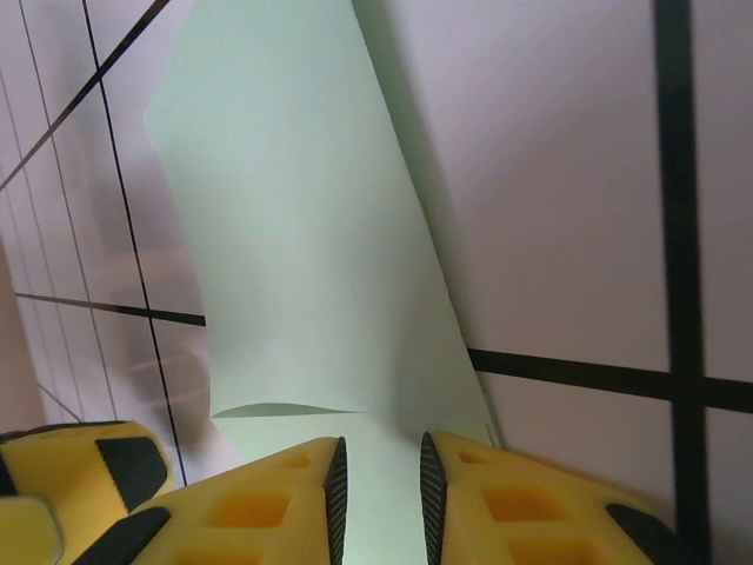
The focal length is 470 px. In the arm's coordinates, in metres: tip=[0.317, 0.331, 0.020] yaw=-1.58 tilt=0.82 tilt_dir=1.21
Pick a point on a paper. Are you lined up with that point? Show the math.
Paper: at (327, 308)
Going straight down, the gripper lands at: (413, 443)
Error right in the image ≈ -0.025 m
Error up in the image ≈ 0.026 m
Image right, in the arm's axes = (cos(yaw), sin(yaw)) = (cos(-1.58), sin(-1.58)) = (-0.009, -1.000)
Image up, in the arm's axes = (-sin(yaw), cos(yaw)) = (1.000, -0.009)
Move = error right * image right + error up * image up = -0.025 * (-0.009, -1.000) + 0.026 * (1.000, -0.009) = (0.026, 0.025) m
New position = tip + move = (0.317, 0.331) + (0.026, 0.025) = (0.343, 0.356) m
Length of the move = sqrt(0.026^2 + 0.025^2) = 0.036 m
Lined up (within 0.02 m)? 0.036 >= 0.02, so no
